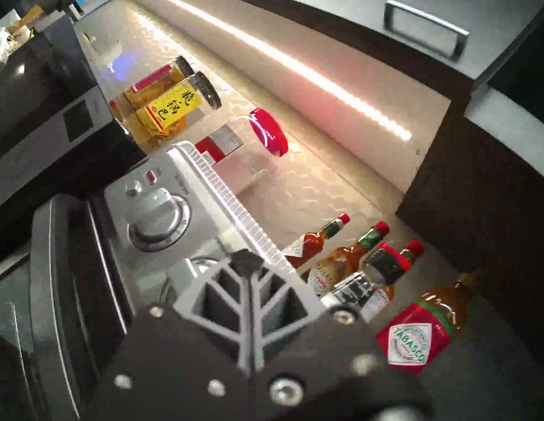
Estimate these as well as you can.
1. Which of the spot at (254,173) and the spot at (106,217) is at the greater distance from the camera?
spot at (254,173)
2. Which of the spot at (242,291) and the spot at (16,88) is at the greater distance from the camera?
spot at (16,88)
3. Which of the spot at (217,331) and the spot at (215,230) is at the greater distance from the camera?
spot at (215,230)
4. Judge whether the spot at (36,267) lies more than 30cm away from the camera. (yes/no)
no
5. Say how far the spot at (36,267) is from the spot at (242,291). Use centimetres. Just the number.
14.0
